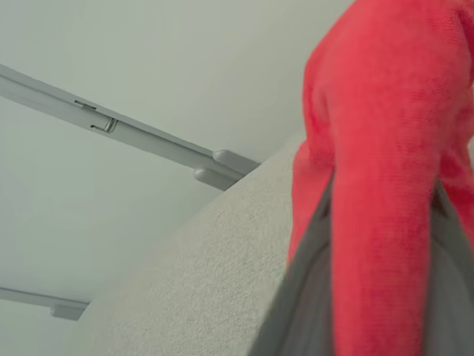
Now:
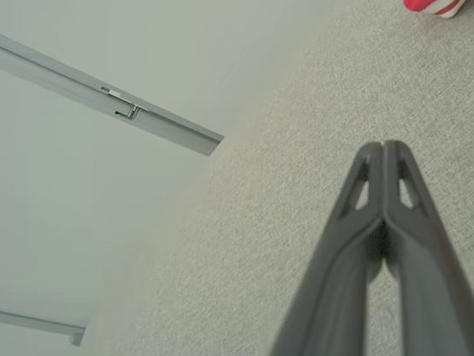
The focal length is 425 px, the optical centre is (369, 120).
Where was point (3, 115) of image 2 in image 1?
out of view
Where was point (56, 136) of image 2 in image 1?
[28, 145]
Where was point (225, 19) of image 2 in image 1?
[214, 47]
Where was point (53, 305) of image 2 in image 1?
[35, 282]
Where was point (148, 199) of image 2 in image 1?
[130, 203]
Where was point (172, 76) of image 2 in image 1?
[154, 96]
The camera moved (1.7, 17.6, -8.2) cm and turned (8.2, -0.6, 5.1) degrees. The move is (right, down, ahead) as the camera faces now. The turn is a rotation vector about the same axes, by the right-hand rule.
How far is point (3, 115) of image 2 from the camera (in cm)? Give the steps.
Same point in image 1: out of view, so can't triangulate
Depth ≈ 77.9 cm
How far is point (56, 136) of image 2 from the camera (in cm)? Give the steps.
Same point in image 1: (28, 145)
Lens distortion: too large to triangulate
Depth ≈ 83.0 cm
